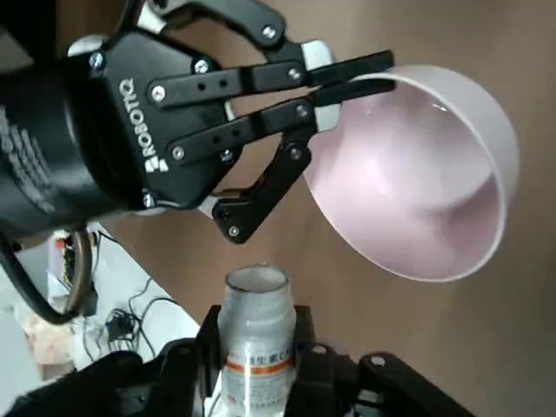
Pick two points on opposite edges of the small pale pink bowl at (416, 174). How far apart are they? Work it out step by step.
Physical size ≈ 11.0 cm
Edge pixels: (356, 250), (490, 94)
Size in pixels = √((490 − 356)² + (250 − 94)²) = 206 px
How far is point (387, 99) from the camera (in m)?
0.199
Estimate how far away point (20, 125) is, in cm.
12.0
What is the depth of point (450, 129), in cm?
18.6
